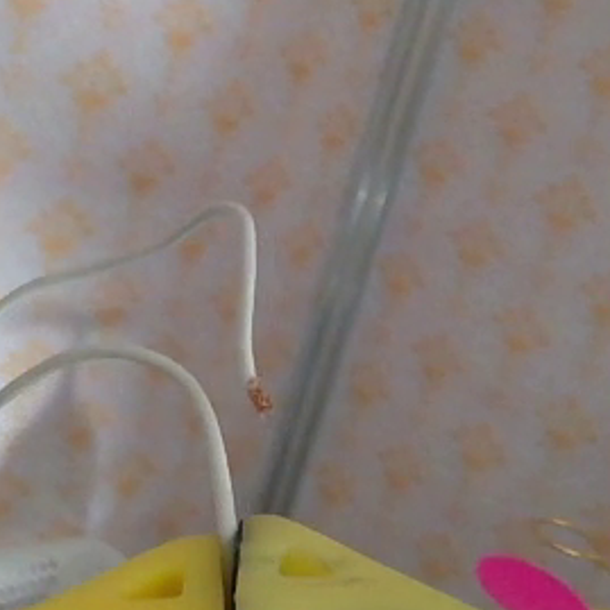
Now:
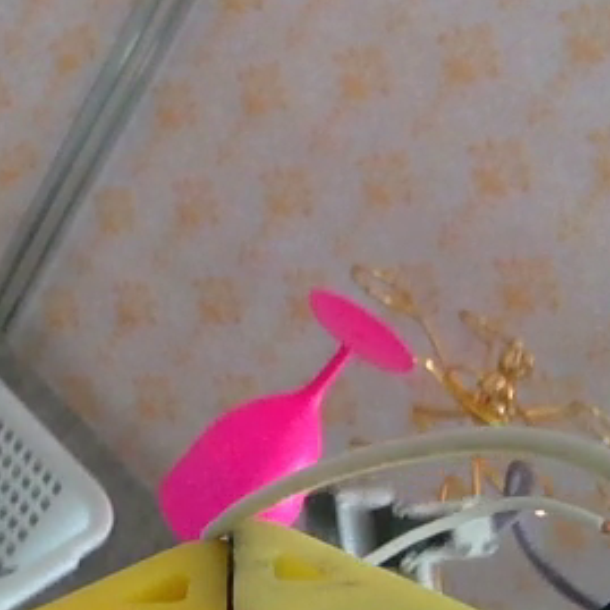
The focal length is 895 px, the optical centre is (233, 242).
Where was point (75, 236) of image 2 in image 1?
[304, 510]
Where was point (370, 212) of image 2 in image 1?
[558, 456]
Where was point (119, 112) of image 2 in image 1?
[319, 395]
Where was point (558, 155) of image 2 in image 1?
out of view
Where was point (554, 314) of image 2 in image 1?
out of view
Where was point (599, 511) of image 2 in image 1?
out of view
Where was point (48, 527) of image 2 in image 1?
out of view
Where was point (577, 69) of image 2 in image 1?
out of view
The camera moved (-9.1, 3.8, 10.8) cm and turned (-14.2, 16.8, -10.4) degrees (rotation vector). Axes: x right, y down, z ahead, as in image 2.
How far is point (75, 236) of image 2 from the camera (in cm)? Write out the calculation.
Same point in image 1: (304, 510)
Lens distortion: small
Corrected for the turn = (304, 510) rotated by (14.2, -16.8, 10.4) degrees = (12, 268)
Disparity in x = 12 - 75 = -63 px
Pixels from centre = 12 - 233 = -221 px
Depth = (focal length · move right - pixels from centre · move ahead) / disparity = (895 · (-9.1) - (-221) · 10.8) / (-63) = (-8144.5 - (-2386.8)) / (-63) = -5757.7 / (-63) = 91.4 cm
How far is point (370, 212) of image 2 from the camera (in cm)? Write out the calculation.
Same point in image 1: (558, 456)
Lens distortion: small
Corrected for the turn = (558, 456) rotated by (14.2, -16.8, 10.4) degrees = (257, 252)
Disparity in x = 257 - 370 = -113 px
Pixels from centre = 257 - 233 = 24 px
Depth = (focal length · move right - pixels from centre · move ahead) / disparity = (895 · (-9.1) - 24 · 10.8) / (-113) = (-8144.5 - 259.2) / (-113) = -8403.7 / (-113) = 74.4 cm
